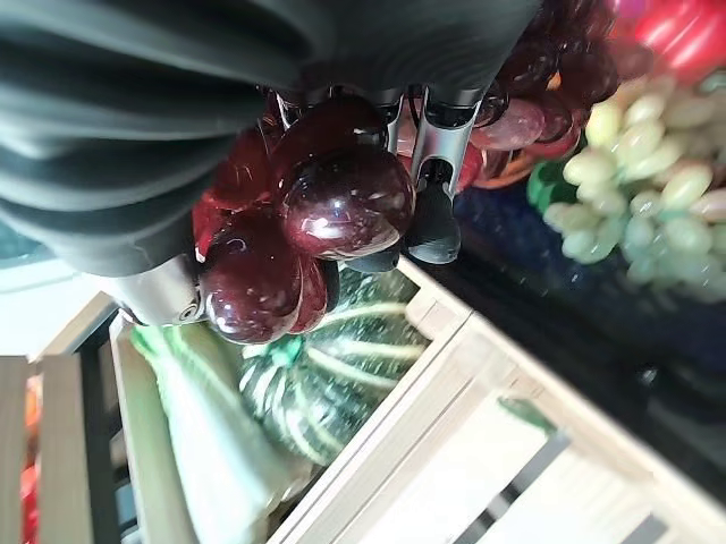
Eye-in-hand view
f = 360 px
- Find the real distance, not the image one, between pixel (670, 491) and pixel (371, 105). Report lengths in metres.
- Approximately 0.234 metres.
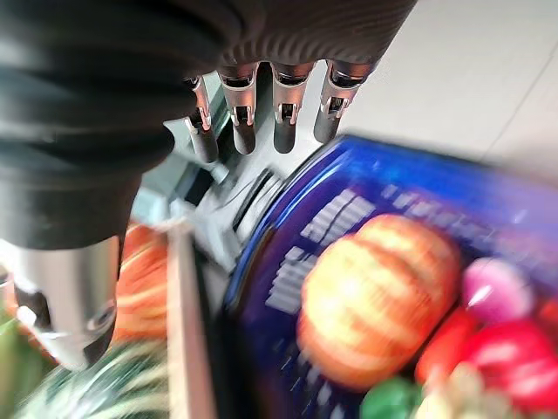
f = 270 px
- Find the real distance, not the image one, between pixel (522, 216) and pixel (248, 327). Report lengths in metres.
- Approximately 0.299 metres.
